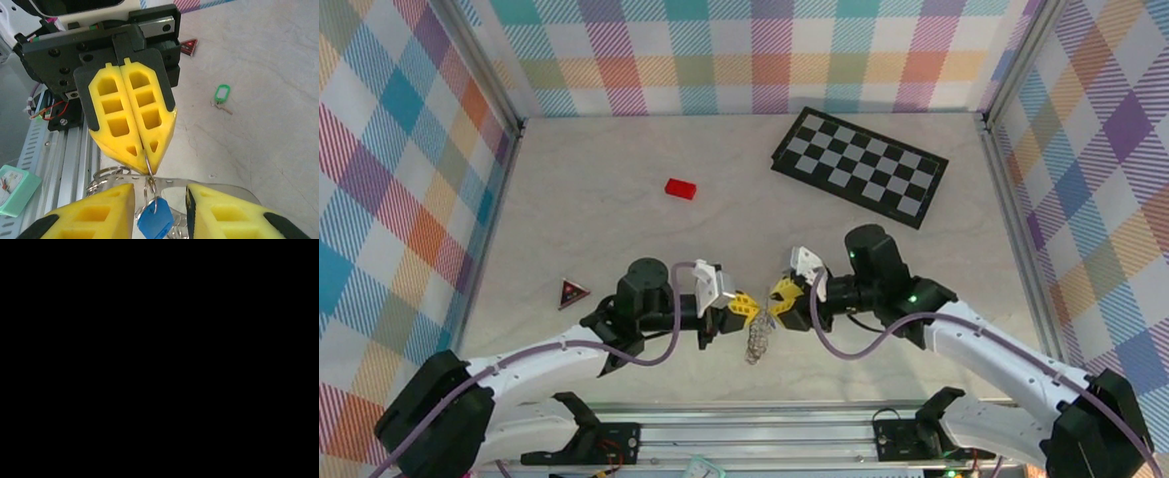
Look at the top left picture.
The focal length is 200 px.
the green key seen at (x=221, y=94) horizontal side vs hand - right
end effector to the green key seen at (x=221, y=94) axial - 27.7 cm
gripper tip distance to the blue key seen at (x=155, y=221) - 2.0 cm
